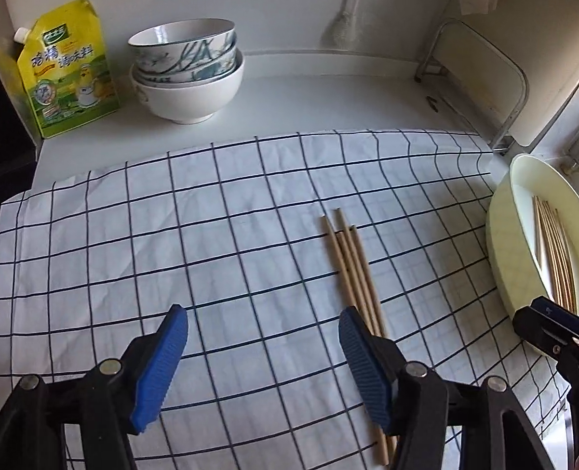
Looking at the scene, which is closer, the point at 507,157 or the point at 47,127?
the point at 47,127

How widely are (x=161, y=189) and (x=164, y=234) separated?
0.050m

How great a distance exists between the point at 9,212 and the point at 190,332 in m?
0.256

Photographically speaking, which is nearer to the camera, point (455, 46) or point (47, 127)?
point (47, 127)

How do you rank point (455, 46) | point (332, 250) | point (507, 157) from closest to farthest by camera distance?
point (332, 250) → point (455, 46) → point (507, 157)

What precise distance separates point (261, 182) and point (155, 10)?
0.892 feet

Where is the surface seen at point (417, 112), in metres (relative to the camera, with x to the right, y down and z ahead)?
(0.221, -0.206, 0.439)

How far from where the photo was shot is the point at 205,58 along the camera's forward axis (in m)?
0.244

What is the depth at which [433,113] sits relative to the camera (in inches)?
17.69

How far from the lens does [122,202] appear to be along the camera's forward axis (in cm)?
25.9

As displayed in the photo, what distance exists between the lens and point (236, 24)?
0.331 m

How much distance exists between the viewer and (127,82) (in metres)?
0.329

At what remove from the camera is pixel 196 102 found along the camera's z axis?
0.923ft

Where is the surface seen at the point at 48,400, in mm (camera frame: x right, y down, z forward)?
(-66, 47, 51)

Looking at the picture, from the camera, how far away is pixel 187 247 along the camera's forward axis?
0.254 meters

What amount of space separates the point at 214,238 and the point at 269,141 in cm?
12.2

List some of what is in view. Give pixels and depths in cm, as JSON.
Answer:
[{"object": "checked cloth", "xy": [168, 240], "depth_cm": 25.3}, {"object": "basin", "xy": [505, 259], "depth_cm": 25.9}]

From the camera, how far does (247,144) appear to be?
11.84 inches
